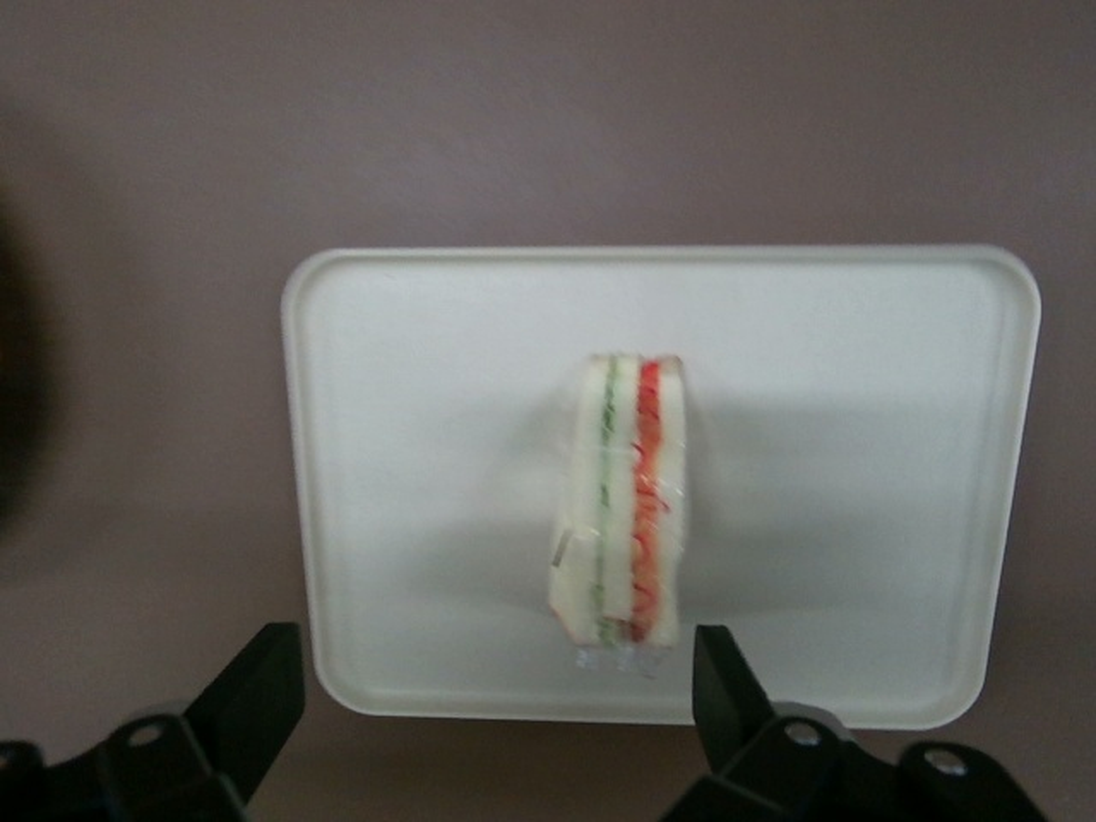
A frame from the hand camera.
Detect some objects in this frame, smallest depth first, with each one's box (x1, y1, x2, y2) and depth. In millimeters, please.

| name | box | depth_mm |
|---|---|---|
| wrapped sandwich | [550, 354, 687, 659] | 298 |
| white plastic tray | [284, 247, 1039, 728] | 346 |

